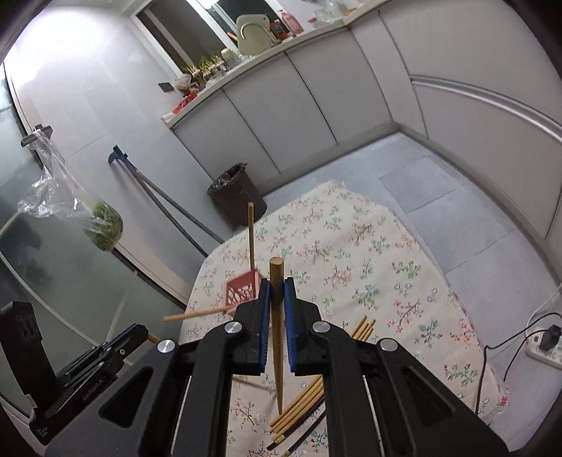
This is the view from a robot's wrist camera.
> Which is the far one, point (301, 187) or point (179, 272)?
Point (301, 187).
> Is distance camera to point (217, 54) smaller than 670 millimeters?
No.
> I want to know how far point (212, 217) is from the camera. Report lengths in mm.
1199 millimeters.
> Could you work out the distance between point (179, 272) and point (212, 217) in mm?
462 millimeters.
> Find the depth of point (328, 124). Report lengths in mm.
1127 millimeters.
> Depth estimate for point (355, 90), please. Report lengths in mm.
978 millimeters.
